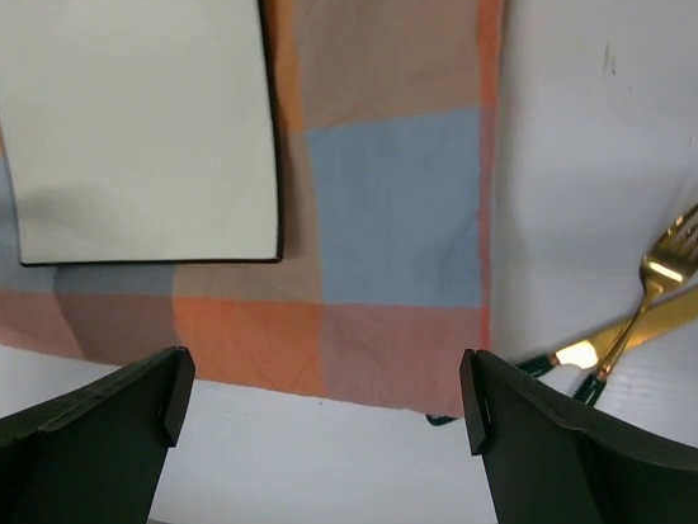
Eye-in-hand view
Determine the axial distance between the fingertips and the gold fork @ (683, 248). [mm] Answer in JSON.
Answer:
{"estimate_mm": 98}
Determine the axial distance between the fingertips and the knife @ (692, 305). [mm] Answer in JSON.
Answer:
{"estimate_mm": 80}
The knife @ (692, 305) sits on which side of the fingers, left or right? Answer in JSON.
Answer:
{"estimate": "right"}
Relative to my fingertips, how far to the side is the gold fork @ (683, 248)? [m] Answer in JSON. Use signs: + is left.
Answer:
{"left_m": -0.176}
